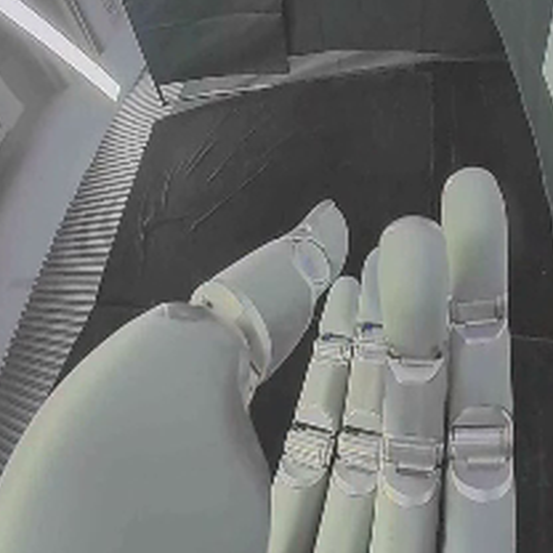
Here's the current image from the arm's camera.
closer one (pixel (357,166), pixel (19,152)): pixel (357,166)
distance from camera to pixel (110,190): 1.3 m
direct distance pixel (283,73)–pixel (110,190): 0.7 m
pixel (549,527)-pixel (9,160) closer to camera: pixel (549,527)
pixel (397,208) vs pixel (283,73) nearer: pixel (397,208)
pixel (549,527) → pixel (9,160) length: 2.2 m
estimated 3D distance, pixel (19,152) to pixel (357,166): 1.6 m
